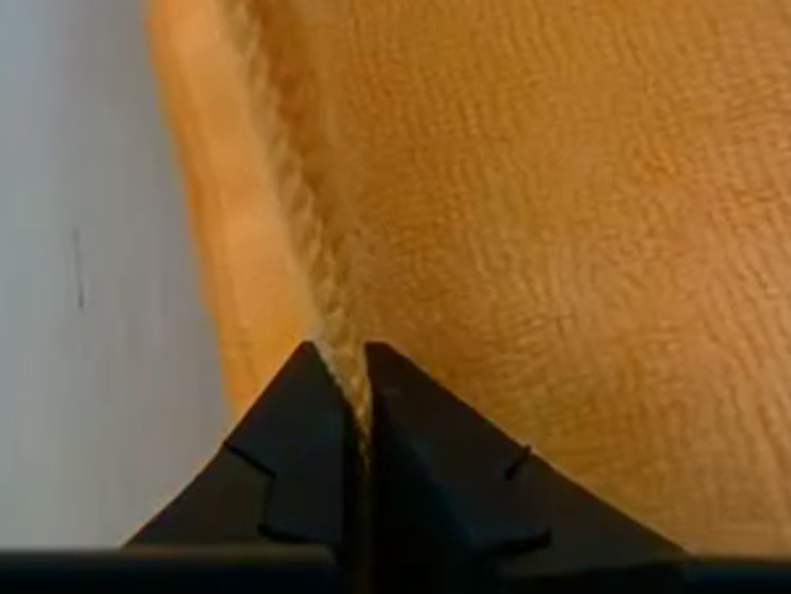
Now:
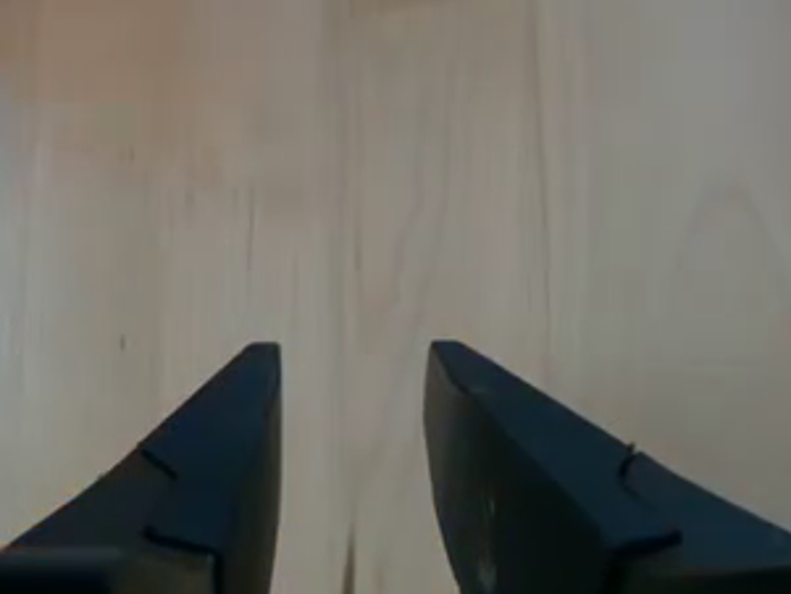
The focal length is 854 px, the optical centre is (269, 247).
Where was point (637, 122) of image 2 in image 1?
out of view
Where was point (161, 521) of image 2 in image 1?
on the gripper
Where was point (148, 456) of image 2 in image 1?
on the gripper
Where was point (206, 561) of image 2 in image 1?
on the gripper
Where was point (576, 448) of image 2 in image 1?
on the gripper
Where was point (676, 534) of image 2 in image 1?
on the gripper
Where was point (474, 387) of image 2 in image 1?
on the gripper
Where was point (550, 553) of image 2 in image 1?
on the gripper
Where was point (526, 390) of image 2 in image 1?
on the gripper
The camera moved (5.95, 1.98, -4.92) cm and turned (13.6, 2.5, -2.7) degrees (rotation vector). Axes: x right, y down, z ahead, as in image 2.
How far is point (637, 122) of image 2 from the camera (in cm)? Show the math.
Same point in image 1: out of view, so can't triangulate
Depth by eye ~ 15.1 cm
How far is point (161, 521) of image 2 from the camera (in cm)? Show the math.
Same point in image 1: it moves with the camera, so can't triangulate
Depth by eye ~ 6.4 cm
